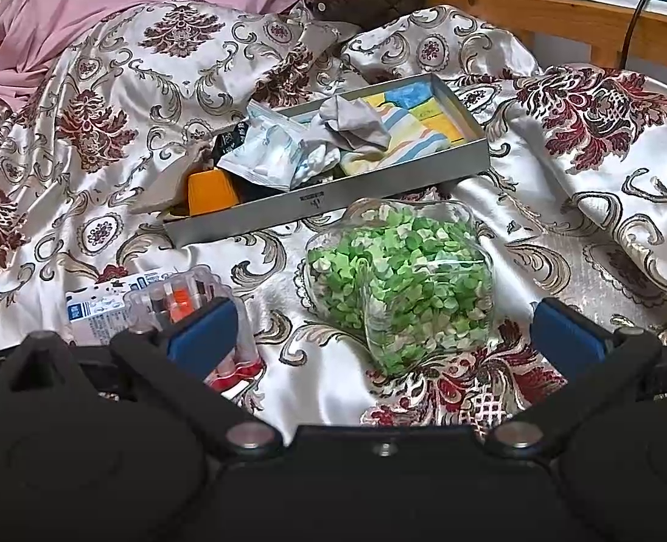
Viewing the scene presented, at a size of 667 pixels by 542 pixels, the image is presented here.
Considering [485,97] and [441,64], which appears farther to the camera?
[441,64]

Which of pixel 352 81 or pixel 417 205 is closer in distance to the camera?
pixel 417 205

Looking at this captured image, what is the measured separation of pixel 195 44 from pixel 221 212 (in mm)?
511

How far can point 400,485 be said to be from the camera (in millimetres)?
52

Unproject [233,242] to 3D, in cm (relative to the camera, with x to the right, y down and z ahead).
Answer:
(-10.5, -2.8, 47.0)

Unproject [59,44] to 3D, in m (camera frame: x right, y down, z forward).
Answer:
(-0.686, -0.508, 0.850)

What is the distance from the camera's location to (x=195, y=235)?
47.8cm

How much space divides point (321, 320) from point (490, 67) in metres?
0.503

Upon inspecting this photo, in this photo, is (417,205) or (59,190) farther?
(59,190)

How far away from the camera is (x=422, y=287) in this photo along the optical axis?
304 millimetres

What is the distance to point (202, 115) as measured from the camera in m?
0.748

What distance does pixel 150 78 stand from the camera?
715 mm

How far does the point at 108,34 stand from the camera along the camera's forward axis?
31.63 inches

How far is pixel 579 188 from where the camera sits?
34.8 cm

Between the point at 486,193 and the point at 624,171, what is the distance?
14.5cm

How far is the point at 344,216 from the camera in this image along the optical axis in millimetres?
439

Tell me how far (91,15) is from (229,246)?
893mm

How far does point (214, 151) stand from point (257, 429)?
439 mm

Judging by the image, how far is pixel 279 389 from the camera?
0.313 metres

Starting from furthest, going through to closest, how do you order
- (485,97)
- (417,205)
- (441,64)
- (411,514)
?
(441,64) > (485,97) > (417,205) > (411,514)

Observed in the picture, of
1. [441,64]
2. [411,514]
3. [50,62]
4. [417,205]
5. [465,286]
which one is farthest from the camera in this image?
[50,62]

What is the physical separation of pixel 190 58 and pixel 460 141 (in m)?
0.550

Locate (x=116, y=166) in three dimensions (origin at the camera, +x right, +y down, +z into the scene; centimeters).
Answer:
(-35.6, -15.5, 66.3)
